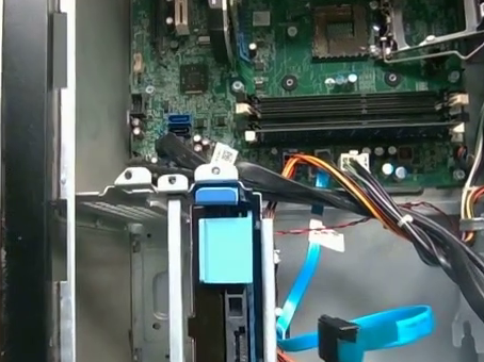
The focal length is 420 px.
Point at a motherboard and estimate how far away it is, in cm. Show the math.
Location: (273, 65)
Edge pixels: (131, 75), (462, 81)
Size in the image = sqrt((462 - 131)^2 + (81 - 75)^2) = 331 px
Physical size ≈ 24.8 cm
Depth = focal length * physical size / size in the image = 420 * 24.8 / 331 = 31.5 cm
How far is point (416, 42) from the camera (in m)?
0.305
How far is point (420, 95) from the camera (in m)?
0.303
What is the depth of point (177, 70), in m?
0.326
